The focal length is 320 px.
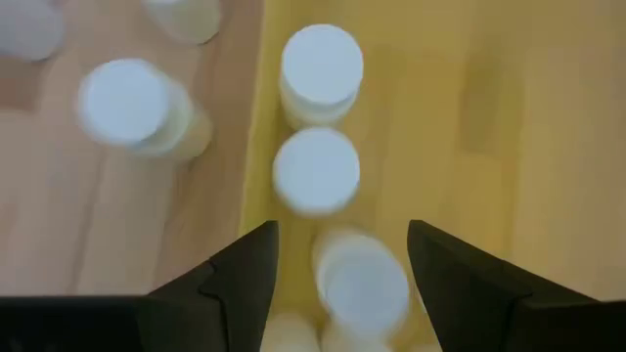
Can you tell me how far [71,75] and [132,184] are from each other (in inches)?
3.04

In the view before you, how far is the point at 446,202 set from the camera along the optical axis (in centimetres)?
21.3

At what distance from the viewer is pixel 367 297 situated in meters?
0.134

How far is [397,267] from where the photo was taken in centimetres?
13.5

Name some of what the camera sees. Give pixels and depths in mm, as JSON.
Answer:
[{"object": "tray", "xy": [490, 147], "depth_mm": 217}]

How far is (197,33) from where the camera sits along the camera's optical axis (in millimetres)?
189

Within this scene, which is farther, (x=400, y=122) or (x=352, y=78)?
(x=400, y=122)

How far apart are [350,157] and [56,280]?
0.194 metres

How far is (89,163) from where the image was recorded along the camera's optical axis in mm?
195

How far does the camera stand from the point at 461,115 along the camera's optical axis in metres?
0.216

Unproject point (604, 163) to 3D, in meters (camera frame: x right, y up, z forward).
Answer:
(0.207, 0.010, 0.224)

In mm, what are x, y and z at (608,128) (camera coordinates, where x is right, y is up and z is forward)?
(210, 35, 225)

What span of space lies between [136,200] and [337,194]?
0.136 m

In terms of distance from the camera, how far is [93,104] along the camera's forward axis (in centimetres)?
12.9

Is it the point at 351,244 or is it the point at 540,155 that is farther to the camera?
the point at 540,155

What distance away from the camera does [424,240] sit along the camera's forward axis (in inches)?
3.62

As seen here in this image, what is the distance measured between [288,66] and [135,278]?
159 mm

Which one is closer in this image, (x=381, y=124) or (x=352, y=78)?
(x=352, y=78)
